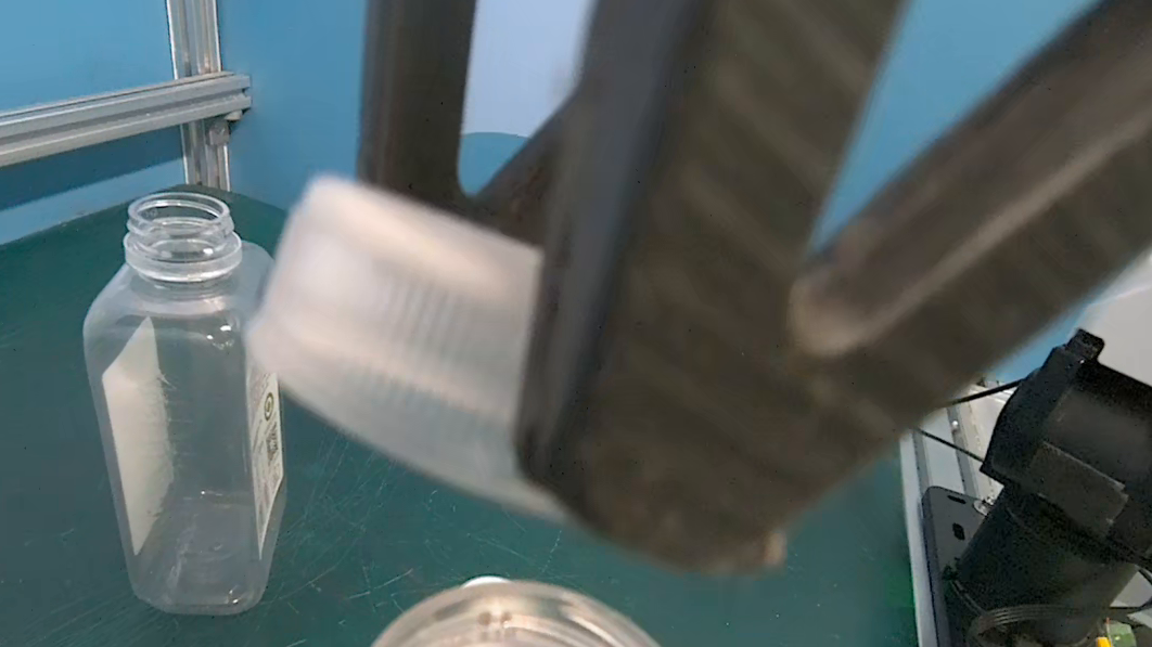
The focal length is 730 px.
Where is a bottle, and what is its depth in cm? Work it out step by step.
Pixel: (180, 388)
Endpoints: (170, 192), (197, 612)
Span in pixels = √((197 − 170)² + (612 − 192)²) = 421 px
Actual span ≈ 16.0 cm
Distance = focal length × actual span / span in pixels = 730 × 16.0 / 421 = 27.7 cm
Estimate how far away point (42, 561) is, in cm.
32.5
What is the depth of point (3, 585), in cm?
31.2
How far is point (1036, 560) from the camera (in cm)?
33.2
